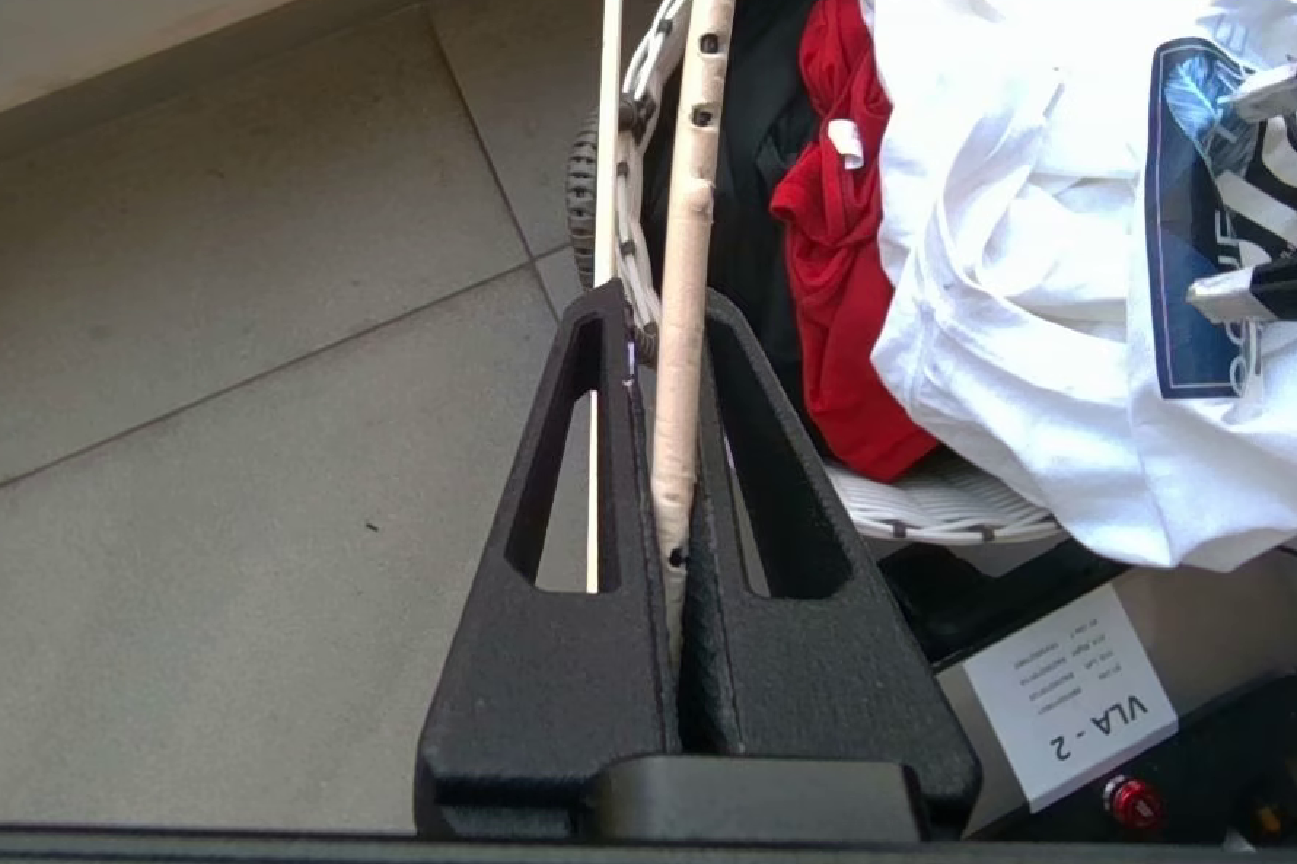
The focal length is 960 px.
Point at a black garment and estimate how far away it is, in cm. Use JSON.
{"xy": [767, 133], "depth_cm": 47.7}
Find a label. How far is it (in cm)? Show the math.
Location: (1064, 679)
Opposite edges: (997, 735), (1148, 659)
Apparent size = √((1148 − 997)² + (735 − 659)²) = 169 px
Physical size ≈ 9.8 cm
Distance from the camera = focal length × physical size ÷ apparent size = 960 × 9.8 ÷ 169 = 55.7 cm
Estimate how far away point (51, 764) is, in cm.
72.3
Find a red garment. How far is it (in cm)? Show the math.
Location: (825, 203)
Opposite edges: (811, 11), (874, 478)
Apparent size = √((874 − 811)² + (478 − 11)²) = 471 px
Physical size ≈ 24.4 cm
Distance from the camera = focal length × physical size ÷ apparent size = 960 × 24.4 ÷ 471 = 49.7 cm
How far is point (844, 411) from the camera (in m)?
0.48
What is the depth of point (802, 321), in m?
0.48
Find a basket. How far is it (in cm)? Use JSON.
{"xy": [953, 509], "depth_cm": 48.1}
